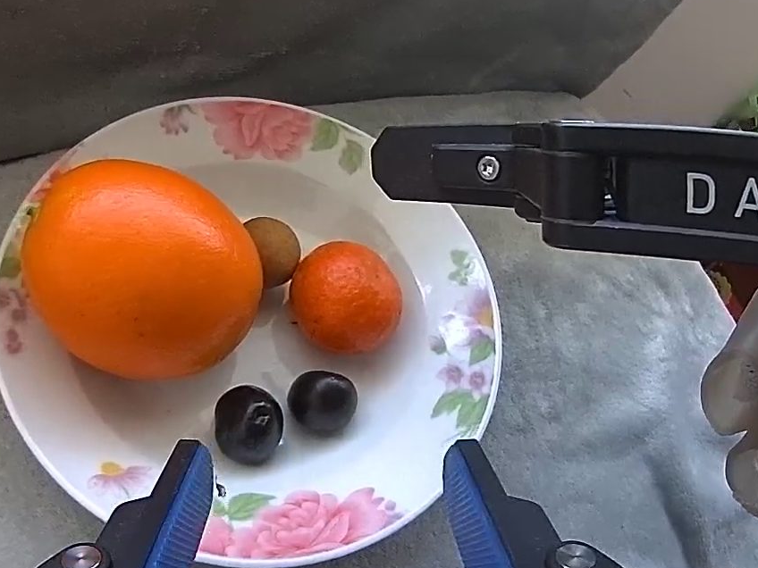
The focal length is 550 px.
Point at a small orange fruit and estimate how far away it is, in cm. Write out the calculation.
Position in the image: (346, 299)
Edge pixels: (345, 241), (345, 353)
Apparent size = 353 - 241 = 112 px
True size ≈ 3.9 cm
Depth = focal length · true size / apparent size = 550 · 3.9 / 112 = 19.2 cm
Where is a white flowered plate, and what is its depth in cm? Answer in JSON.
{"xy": [321, 500], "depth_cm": 16.3}
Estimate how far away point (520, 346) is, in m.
0.24
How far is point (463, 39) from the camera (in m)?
0.27
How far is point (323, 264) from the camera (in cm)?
18.7
